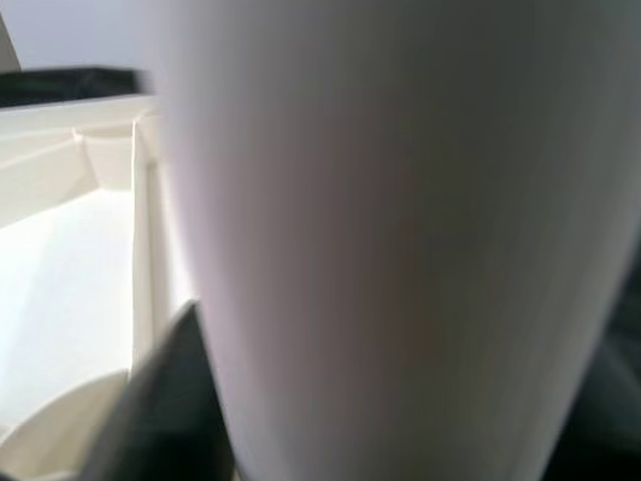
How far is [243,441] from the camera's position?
6.5cm

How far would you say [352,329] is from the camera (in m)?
0.055

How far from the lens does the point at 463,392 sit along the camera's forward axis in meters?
0.058

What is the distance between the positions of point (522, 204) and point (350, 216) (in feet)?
0.059

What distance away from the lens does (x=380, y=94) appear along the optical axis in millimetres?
45

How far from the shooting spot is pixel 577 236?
0.065 meters

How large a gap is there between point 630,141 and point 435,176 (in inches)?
1.90

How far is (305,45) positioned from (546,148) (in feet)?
0.085

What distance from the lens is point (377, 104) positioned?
0.148 feet

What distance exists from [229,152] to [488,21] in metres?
0.029

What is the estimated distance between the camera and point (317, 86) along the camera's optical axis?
46 mm

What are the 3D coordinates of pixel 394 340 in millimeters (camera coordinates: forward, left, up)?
(55, -8, -11)

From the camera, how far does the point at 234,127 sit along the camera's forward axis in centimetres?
5.3

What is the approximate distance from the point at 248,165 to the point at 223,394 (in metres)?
0.032

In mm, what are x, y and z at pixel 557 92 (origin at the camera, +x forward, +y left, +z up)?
(47, -23, 14)

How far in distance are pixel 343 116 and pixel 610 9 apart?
0.090ft

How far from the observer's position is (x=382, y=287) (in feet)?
0.172

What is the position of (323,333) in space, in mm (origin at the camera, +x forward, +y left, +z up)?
(56, 0, -11)
